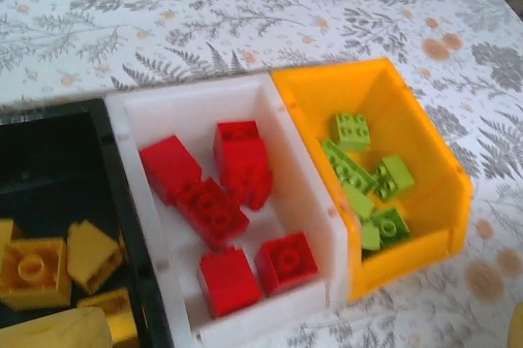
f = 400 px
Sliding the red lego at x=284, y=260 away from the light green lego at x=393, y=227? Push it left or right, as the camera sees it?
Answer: left
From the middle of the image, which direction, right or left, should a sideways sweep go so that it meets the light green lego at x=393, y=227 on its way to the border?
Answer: right
